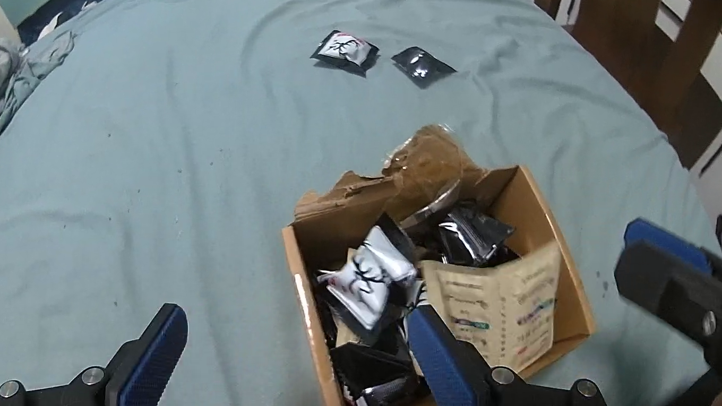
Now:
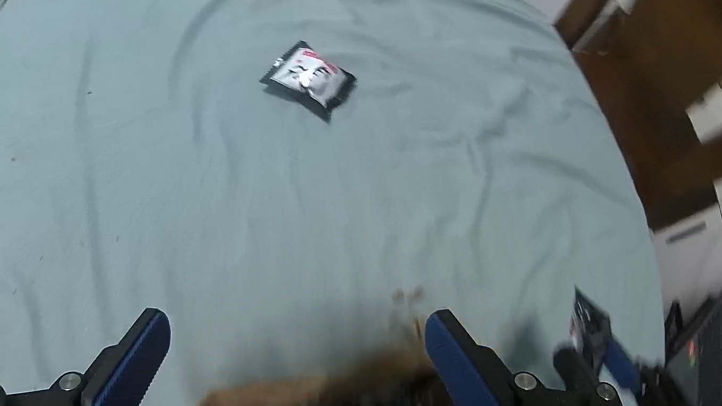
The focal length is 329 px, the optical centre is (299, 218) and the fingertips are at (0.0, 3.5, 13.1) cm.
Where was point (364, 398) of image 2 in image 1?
[431, 209]
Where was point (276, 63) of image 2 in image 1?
[320, 44]
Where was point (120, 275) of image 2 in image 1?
[214, 187]
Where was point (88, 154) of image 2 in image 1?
[181, 117]
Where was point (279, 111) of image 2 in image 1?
[328, 76]
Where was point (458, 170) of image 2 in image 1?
[470, 94]
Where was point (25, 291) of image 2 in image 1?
[120, 217]
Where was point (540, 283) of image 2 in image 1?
[565, 167]
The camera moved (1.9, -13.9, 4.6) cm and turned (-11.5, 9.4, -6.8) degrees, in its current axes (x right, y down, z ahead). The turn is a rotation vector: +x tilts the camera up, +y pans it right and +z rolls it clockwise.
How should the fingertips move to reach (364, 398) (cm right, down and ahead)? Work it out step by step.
Match in image 1: (431, 209)
Lens distortion: too large to triangulate
Depth ≈ 15.5 cm
Right of the camera ≈ 3.5 cm
Down from the camera ≈ 9.6 cm
From the fingertips = (right, down, depth) - fingertips = (3.5, 9.6, 15.5) - (0.0, 3.5, 13.1) = (3.5, 6.1, 2.4) cm
If I closed now, would that point be between the fingertips? no
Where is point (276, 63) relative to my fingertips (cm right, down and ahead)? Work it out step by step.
Match in image 1: (320, 44)
Lens distortion: too large to triangulate
Depth ≈ 26.5 cm
Right of the camera ≈ -2.0 cm
Down from the camera ≈ -13.6 cm
From the fingertips = (right, down, depth) - fingertips = (-2.0, -13.6, 26.5) - (0.0, 3.5, 13.1) = (-2.0, -17.1, 13.4) cm
If I closed now, would that point be between the fingertips? no
